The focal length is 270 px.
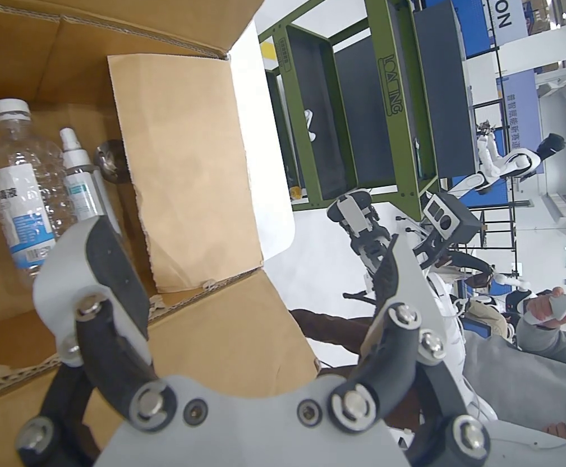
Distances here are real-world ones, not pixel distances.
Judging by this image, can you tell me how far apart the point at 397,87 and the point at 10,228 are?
34.48 inches

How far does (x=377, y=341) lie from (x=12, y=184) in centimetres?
29.7

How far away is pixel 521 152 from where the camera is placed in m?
2.638

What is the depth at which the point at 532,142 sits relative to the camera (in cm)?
443.4

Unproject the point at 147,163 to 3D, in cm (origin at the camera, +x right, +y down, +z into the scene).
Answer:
(-12.2, -6.4, 22.9)

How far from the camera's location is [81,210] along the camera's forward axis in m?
0.252

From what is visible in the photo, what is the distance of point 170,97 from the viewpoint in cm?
23.8

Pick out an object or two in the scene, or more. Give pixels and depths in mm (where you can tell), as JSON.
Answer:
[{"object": "clear water bottle", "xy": [21, 188]}, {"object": "small white spray bottle", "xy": [80, 183], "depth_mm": 253}]

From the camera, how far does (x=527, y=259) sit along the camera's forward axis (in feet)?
15.486

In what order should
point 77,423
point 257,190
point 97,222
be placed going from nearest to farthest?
point 77,423, point 97,222, point 257,190

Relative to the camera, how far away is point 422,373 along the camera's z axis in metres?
0.082

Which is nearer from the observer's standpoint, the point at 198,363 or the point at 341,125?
the point at 198,363

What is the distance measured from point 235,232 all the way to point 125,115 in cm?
15.2

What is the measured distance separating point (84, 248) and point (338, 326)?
3.573 feet

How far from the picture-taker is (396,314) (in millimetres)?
86

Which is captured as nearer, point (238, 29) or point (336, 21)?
point (238, 29)

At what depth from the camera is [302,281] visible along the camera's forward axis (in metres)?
1.735

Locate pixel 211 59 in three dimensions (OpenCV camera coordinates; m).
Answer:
(-0.074, -0.183, 0.265)
